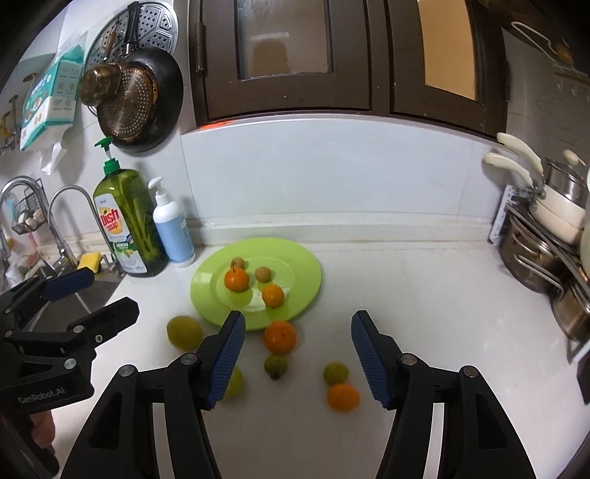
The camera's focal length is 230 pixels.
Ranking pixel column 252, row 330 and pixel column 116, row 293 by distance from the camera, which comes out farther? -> Pixel column 116, row 293
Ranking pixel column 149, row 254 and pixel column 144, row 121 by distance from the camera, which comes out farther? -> Pixel column 149, row 254
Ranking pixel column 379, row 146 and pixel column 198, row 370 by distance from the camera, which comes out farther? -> Pixel column 379, row 146
